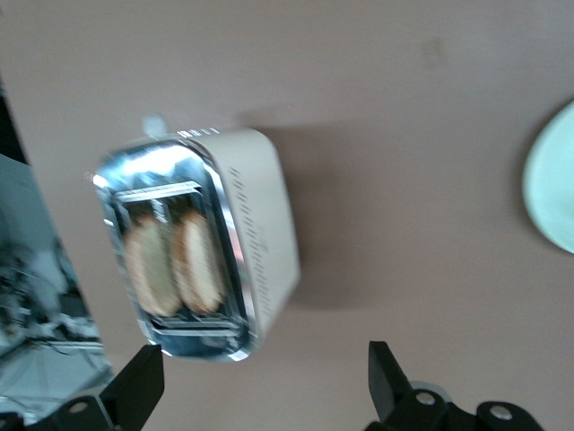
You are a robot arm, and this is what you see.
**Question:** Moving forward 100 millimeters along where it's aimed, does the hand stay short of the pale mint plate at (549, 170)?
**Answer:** yes

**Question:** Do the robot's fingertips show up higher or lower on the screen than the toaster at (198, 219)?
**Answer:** lower

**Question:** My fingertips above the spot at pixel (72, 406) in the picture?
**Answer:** yes

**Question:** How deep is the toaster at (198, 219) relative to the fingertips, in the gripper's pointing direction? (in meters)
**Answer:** 0.181

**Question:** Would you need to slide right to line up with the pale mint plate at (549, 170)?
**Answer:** yes

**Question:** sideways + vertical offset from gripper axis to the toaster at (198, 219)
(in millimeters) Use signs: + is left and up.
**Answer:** (79, 46)

